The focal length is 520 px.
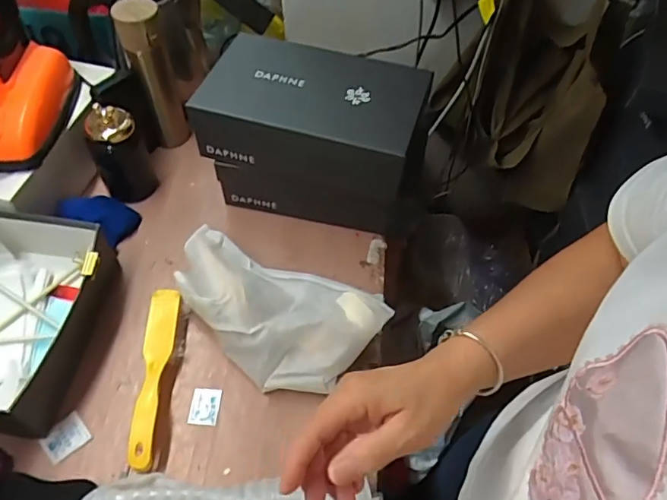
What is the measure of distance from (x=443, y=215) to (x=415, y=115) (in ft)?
1.53

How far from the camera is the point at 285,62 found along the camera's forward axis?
703 mm

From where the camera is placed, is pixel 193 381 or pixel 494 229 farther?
pixel 494 229

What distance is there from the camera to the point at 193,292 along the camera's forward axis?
66.9cm

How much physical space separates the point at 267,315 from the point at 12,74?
48.3cm

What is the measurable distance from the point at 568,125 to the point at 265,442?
27.16 inches

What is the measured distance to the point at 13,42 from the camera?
702mm

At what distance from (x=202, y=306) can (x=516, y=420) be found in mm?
389

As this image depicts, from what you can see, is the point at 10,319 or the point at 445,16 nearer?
the point at 10,319

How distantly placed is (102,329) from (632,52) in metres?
0.93

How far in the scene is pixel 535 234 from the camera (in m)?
1.06

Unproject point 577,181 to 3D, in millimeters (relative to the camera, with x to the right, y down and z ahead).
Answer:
(435, -121, 927)

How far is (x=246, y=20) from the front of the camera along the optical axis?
0.91 metres

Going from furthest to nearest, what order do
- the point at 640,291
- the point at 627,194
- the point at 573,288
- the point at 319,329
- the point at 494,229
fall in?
the point at 494,229 → the point at 319,329 → the point at 573,288 → the point at 627,194 → the point at 640,291

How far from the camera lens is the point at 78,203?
2.541 feet

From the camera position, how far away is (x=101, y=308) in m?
0.75

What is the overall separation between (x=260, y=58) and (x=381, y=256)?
0.33m

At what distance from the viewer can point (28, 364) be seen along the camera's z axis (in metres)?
0.66

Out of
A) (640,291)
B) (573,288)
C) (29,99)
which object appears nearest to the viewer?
(640,291)

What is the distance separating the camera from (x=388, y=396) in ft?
1.13

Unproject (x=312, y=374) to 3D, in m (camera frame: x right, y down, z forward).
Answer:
(-0.026, 0.154, 0.644)

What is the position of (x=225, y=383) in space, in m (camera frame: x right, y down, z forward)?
(-0.140, 0.172, 0.673)

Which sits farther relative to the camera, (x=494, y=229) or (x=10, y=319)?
(x=494, y=229)
